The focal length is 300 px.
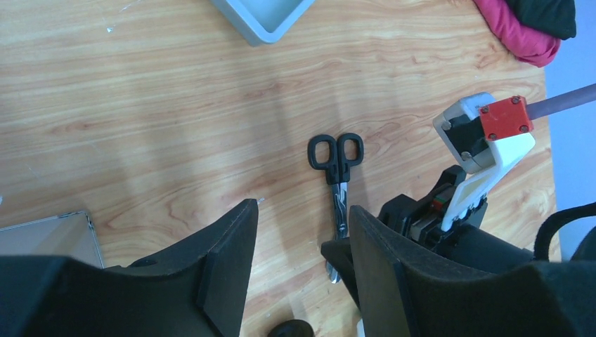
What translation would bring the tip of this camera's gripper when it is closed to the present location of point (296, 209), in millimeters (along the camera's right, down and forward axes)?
(-5, 16, 129)

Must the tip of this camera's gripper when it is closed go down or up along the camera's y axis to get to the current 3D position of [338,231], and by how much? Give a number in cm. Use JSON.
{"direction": "down", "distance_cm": 3.9}

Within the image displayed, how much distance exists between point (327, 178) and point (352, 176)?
33 millimetres

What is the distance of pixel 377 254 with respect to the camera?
92 millimetres

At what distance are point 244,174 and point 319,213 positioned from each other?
0.083 meters

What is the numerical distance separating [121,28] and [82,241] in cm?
14.6

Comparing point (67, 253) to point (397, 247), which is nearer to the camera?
point (397, 247)

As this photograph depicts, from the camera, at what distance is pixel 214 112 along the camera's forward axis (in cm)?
23.8

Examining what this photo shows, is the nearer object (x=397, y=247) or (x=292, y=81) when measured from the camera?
(x=397, y=247)

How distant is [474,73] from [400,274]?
1.367 feet

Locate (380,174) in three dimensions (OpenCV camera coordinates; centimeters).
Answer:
(8.3, 0.3, 32.6)

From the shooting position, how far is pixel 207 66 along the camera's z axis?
234 millimetres

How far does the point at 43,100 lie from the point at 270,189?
16.6cm

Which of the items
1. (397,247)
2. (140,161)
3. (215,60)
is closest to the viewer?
(397,247)

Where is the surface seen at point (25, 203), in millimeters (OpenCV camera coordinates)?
(-172, 19, 185)

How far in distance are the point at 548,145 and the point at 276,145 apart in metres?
0.500

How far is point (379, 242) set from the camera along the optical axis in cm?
9.5

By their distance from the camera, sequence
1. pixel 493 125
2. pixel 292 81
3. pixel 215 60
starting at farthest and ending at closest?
pixel 292 81 → pixel 215 60 → pixel 493 125

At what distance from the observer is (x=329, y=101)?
0.950 ft

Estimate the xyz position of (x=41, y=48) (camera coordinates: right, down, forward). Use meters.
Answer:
(-0.162, -0.076, 0.185)

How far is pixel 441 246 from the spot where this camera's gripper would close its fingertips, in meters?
0.096

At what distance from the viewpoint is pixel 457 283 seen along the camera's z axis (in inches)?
1.75

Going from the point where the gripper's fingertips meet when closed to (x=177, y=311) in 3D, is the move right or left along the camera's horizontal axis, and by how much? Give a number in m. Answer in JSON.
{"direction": "left", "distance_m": 0.024}

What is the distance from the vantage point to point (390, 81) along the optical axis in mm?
326

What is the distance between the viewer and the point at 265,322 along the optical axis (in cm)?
26.8

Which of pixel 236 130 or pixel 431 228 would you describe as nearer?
pixel 431 228

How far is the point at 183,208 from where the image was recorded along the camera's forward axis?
0.230 m
